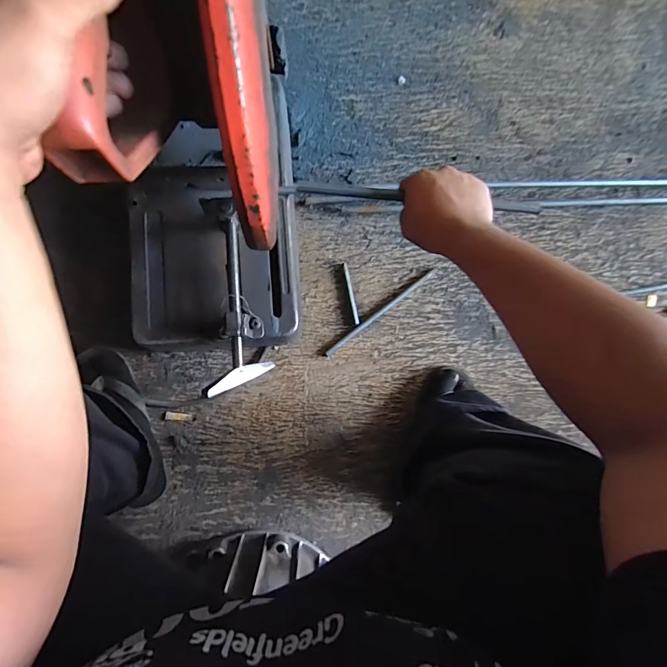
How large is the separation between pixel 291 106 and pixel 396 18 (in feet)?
0.929

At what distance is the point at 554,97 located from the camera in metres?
0.768

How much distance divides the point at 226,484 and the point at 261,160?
20.81 inches

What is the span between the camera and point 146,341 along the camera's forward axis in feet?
1.951

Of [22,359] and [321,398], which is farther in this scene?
[321,398]

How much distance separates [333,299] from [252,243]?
1.090 ft

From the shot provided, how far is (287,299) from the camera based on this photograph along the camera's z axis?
620 mm

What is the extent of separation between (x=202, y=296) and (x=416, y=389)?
39.4 centimetres

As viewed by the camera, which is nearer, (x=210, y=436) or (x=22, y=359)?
(x=22, y=359)

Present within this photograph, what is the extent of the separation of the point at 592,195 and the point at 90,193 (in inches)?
34.92

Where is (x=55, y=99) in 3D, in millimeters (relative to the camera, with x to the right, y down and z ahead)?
(-135, -114, 191)

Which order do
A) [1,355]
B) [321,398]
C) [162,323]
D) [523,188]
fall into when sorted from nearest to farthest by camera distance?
[1,355]
[162,323]
[321,398]
[523,188]

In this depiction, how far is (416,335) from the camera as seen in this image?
0.704m

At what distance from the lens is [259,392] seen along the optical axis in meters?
0.668

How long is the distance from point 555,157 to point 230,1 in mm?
724

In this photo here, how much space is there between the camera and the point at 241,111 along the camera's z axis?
27.0 cm

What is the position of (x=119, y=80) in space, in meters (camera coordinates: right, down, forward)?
(-0.149, -0.177, 0.274)

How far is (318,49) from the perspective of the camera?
0.736 m

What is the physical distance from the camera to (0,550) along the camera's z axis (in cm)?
20.4

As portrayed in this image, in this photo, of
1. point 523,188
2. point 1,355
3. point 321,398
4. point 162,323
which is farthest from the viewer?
point 523,188

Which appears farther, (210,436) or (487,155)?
(487,155)

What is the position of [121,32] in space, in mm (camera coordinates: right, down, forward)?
(-164, -233, 303)

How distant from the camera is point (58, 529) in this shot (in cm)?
23.0
